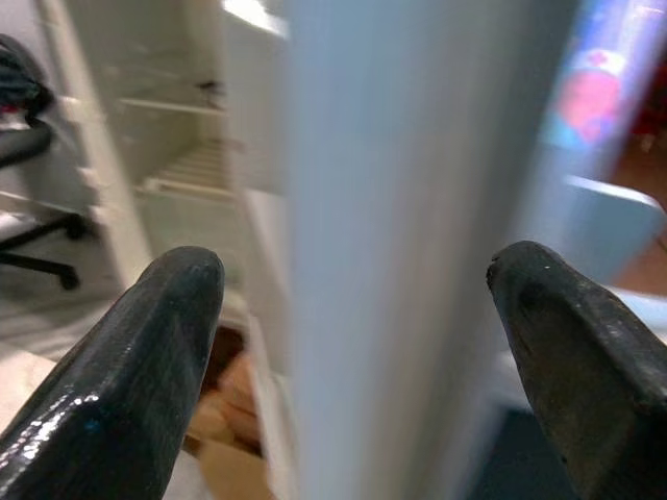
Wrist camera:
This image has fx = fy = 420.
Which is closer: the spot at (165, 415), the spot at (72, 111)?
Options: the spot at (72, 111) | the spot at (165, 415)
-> the spot at (165, 415)
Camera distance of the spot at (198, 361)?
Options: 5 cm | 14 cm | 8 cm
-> 8 cm
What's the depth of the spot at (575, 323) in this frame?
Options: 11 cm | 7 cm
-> 7 cm
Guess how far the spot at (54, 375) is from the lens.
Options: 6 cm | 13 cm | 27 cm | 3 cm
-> 6 cm
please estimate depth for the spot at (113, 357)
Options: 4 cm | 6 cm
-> 6 cm
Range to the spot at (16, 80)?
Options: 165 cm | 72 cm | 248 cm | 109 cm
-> 109 cm
